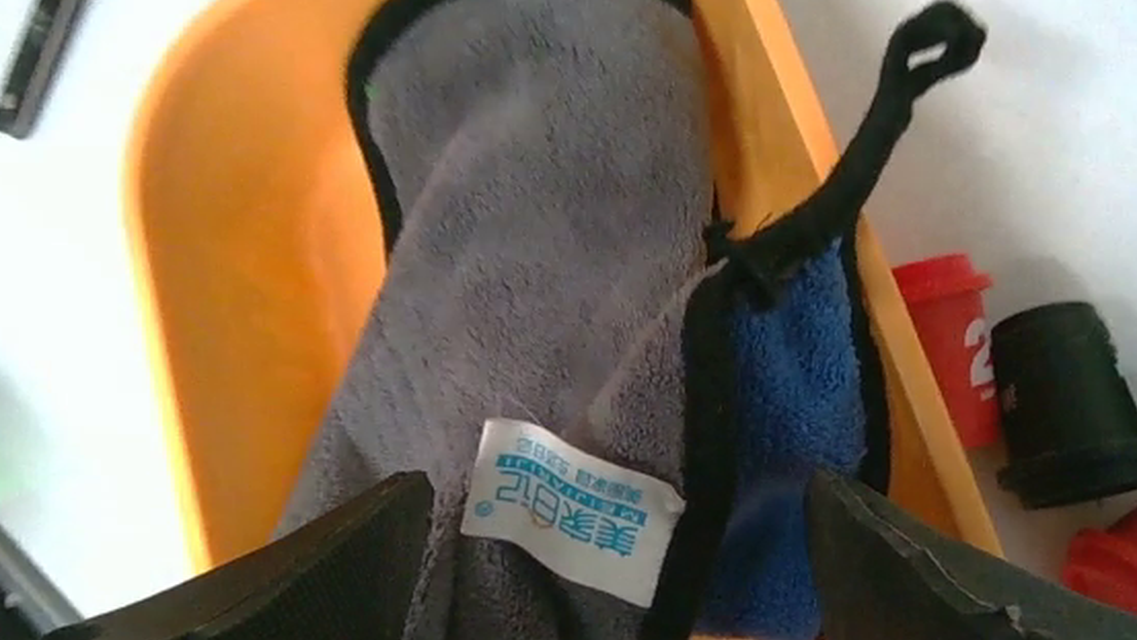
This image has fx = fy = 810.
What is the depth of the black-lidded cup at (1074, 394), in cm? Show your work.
Real size: about 4.5 cm
Endpoints: (1057, 302), (1094, 498)
Apparent size = sqrt((1094 - 1057)^2 + (498 - 302)^2) = 199 px
Depth = focal length * real size / apparent size = 810 * 4.5 / 199 = 18.3 cm
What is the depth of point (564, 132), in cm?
19.7
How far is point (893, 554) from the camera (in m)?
0.103
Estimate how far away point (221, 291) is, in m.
0.226
